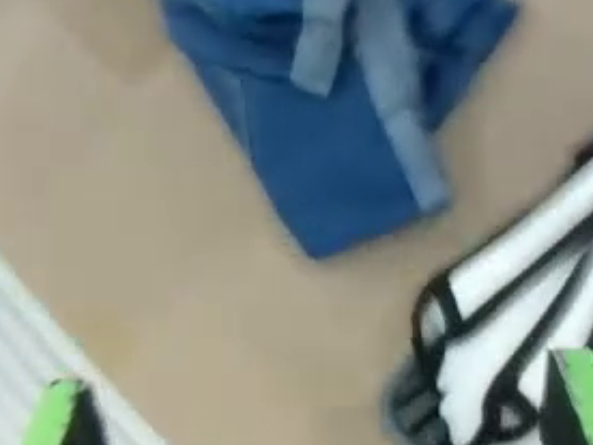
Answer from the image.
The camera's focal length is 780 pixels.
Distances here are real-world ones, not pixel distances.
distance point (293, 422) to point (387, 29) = 26.8 cm
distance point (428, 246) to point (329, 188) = 7.6 cm
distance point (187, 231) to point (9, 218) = 16.3 cm
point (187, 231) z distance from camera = 55.5 cm
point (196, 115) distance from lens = 56.2 cm
